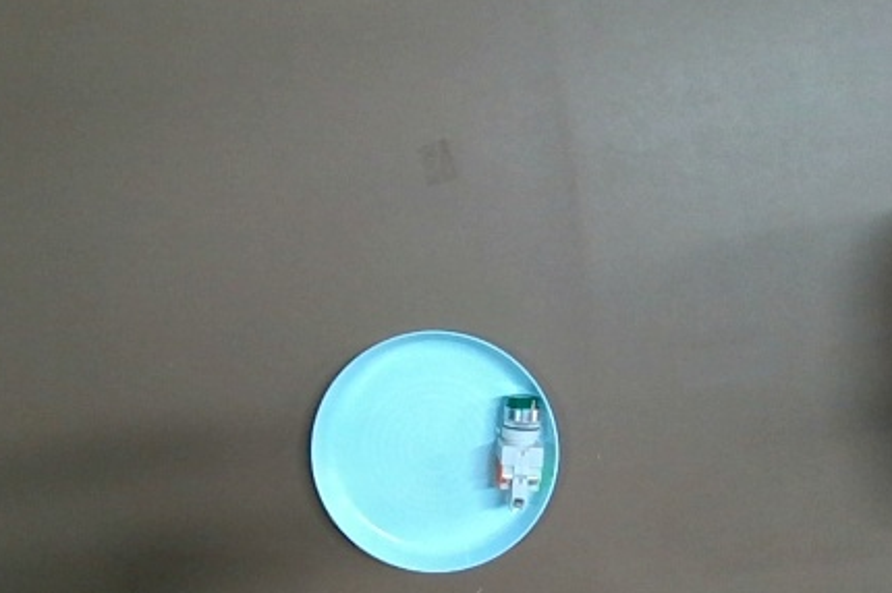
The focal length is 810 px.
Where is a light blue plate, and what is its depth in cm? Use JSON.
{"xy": [407, 415], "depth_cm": 61.0}
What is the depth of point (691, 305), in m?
0.595
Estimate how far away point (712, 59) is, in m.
0.575
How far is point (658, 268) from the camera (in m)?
0.593
